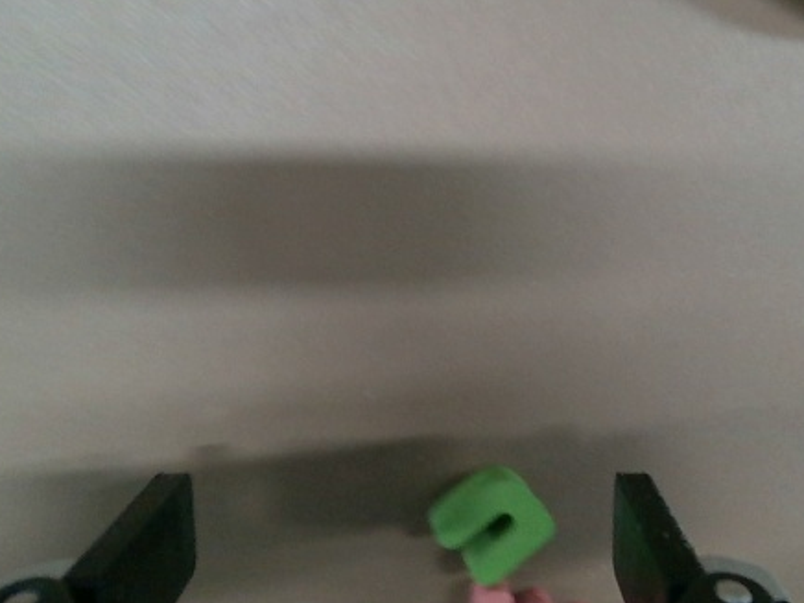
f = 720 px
> Measure the width of the small green arch-shaped foam letter seen at (491,520) from the image. (Unit: centimeters) Just the number.
2.4
> Could you estimate how far the small green arch-shaped foam letter seen at (491,520) is from the camera, in centimeters? Just the number.
17.7
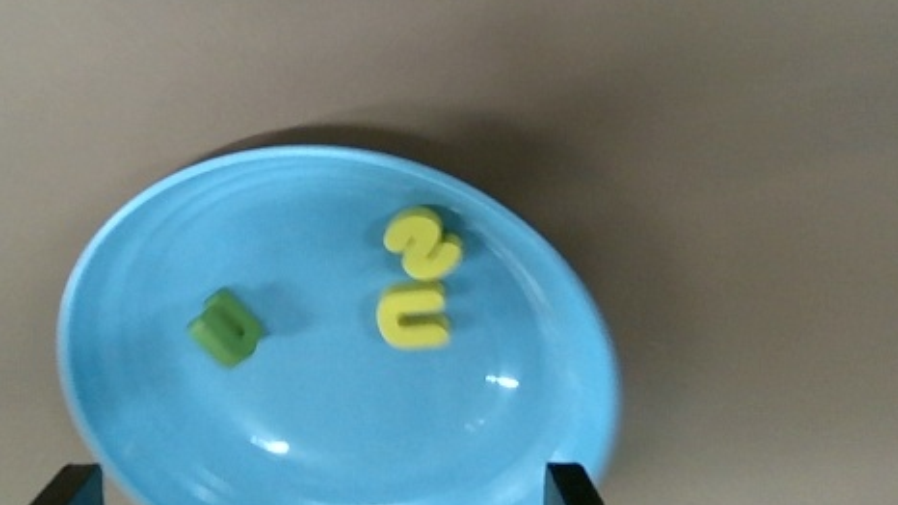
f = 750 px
> Measure the width of the green arch letter seen at (228,326) from the image. (Unit: centimeters) Just the number.
2.3
> Could you estimate how far the green arch letter seen at (228,326) is from the camera, in centimeters? Just the number.
26.0
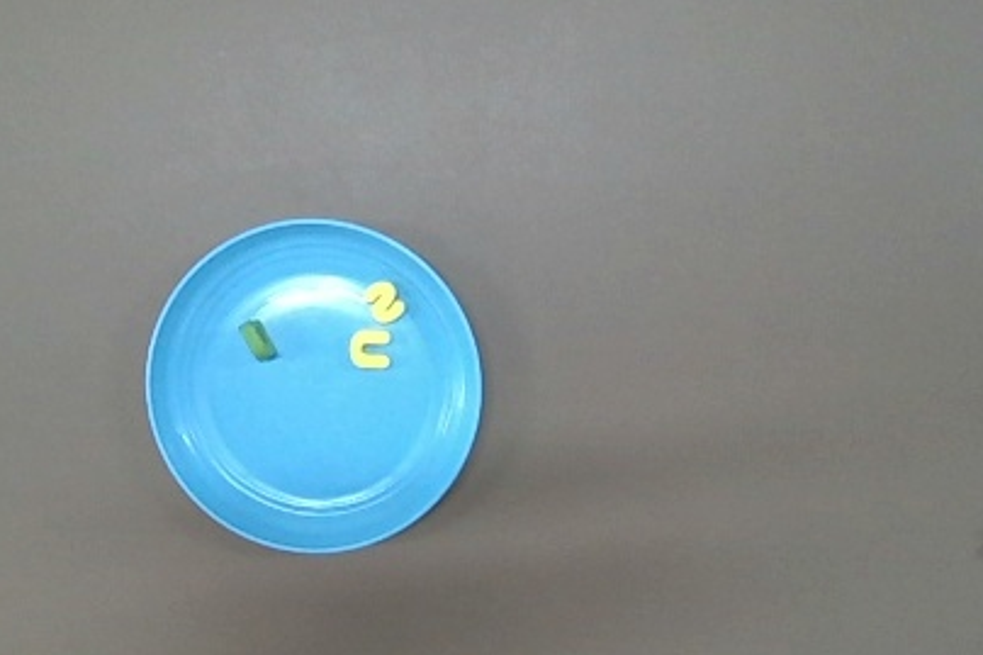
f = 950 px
> Measure the width of the blue plate seen at (281,458) from the image. (Unit: centimeters) Just the number.
19.7
> Could you estimate how far the green letter seen at (256,339) is from the camera, in centimeters? Just the number.
56.0
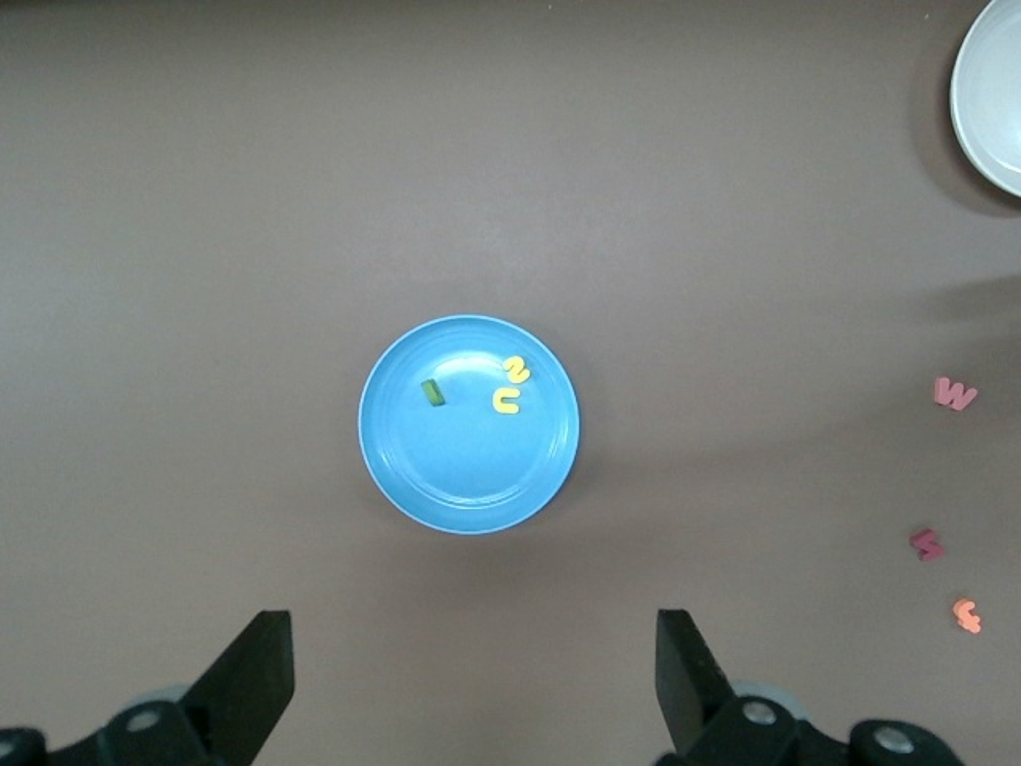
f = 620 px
> Could you estimate how far the blue plate seen at (399,463) is from the camera, in centimeters? Just the number.
56.5
